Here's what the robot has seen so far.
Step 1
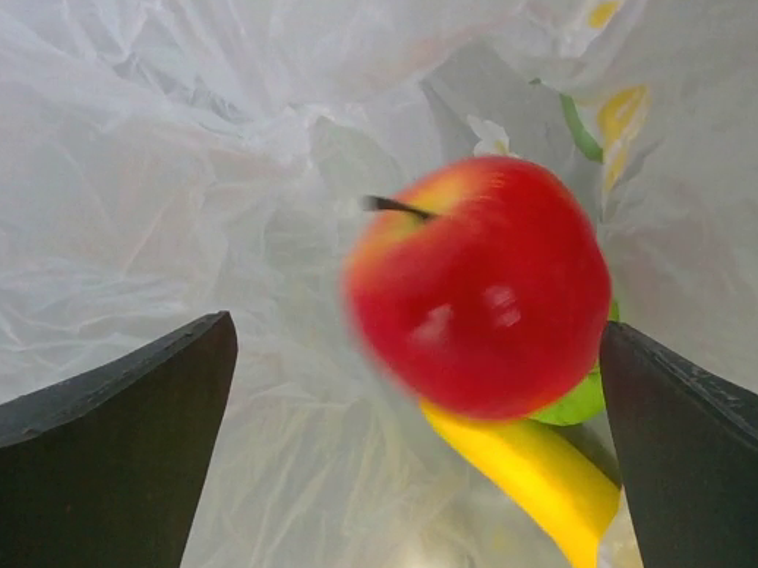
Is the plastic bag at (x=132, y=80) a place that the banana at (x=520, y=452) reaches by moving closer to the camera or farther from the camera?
farther
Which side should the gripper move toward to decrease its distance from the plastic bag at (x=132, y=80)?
left
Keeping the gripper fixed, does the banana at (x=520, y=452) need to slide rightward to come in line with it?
No.
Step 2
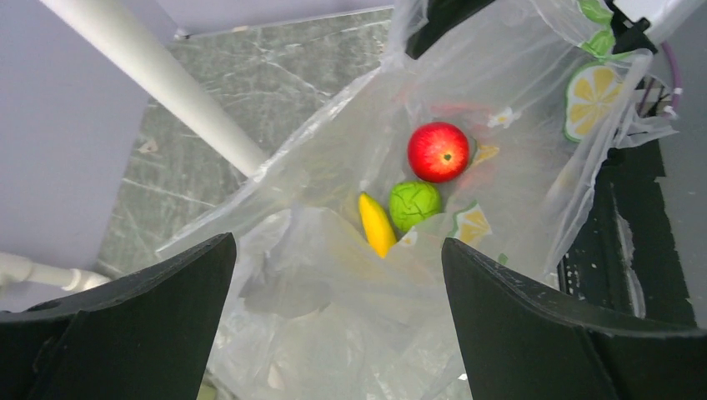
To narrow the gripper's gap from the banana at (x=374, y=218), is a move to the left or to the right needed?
right
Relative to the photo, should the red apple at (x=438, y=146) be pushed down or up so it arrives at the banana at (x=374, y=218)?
down
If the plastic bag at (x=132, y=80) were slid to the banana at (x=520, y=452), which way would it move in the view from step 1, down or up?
down
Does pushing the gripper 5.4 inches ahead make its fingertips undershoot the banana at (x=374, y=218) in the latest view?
Yes.
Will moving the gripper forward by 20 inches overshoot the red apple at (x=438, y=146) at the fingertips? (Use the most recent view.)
Yes.
